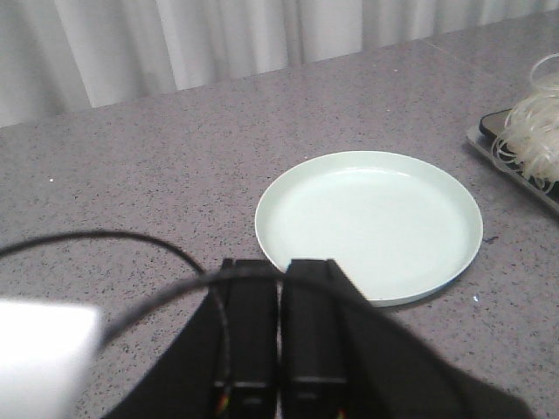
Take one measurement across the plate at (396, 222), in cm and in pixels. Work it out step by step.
Actual size ≈ 18.0 cm
Edges: (269, 185), (472, 259)
Size in pixels = √((472 - 269)² + (259 - 185)²) = 216 px
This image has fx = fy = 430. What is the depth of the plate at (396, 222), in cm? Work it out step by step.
Depth = focal length · actual size / size in pixels = 430 · 18.0 / 216 = 35.8 cm
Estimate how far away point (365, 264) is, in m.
0.33
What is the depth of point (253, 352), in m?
0.08
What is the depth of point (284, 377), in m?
0.08
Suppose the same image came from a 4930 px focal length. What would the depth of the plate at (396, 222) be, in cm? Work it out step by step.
Depth = focal length · actual size / size in pixels = 4930 · 18.0 / 216 = 410.8 cm
